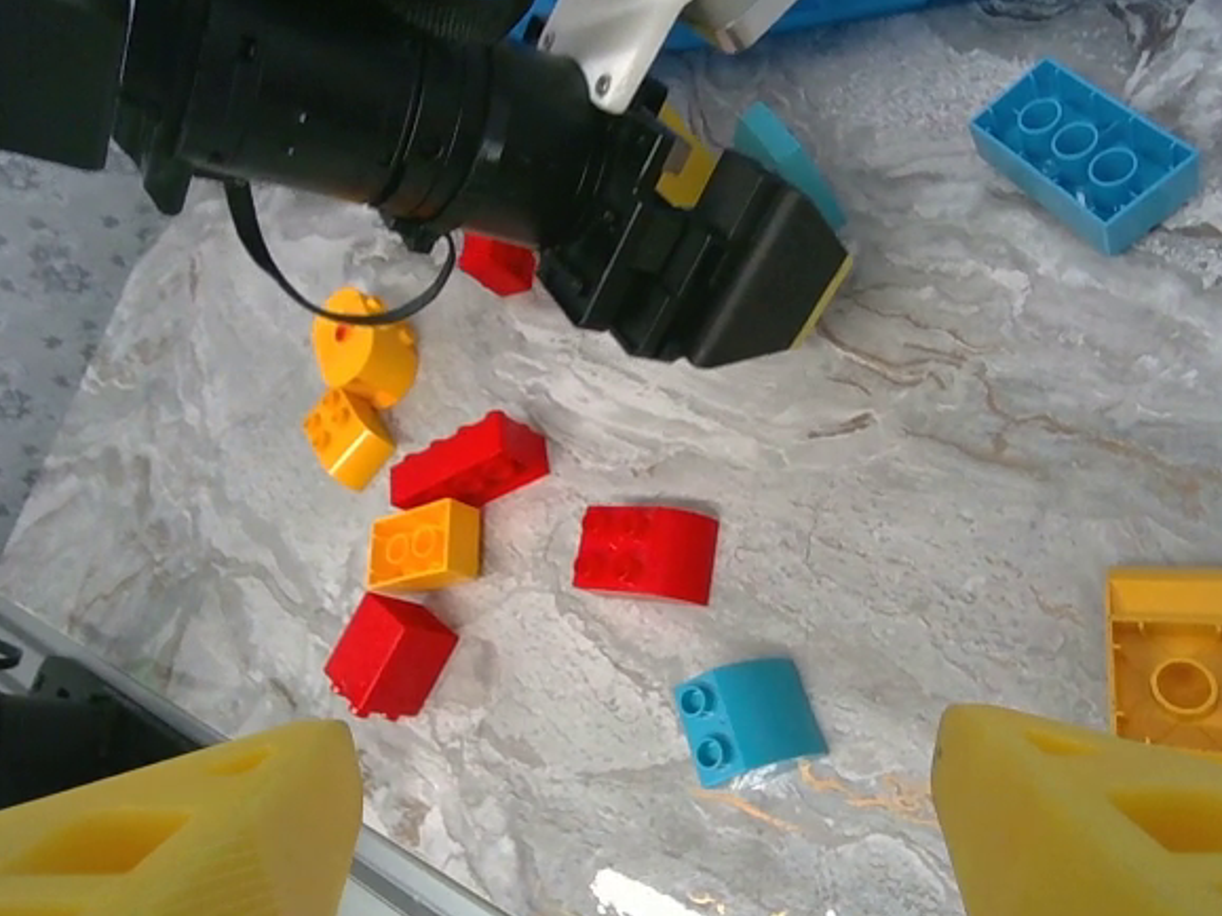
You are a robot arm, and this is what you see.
The longest side of the small light blue brick at pixel [1085, 155] is approximately 2.6 inches.
Between the small light blue brick at pixel [1085, 155] and the red block at pixel [387, 661], the greater distance from the camera belongs to the red block.
The real width of the red block at pixel [387, 661] is roughly 1.6 inches.
A string stretched from the red block at pixel [387, 661] to the small light blue brick at pixel [1085, 155] would measure 12.0 inches.
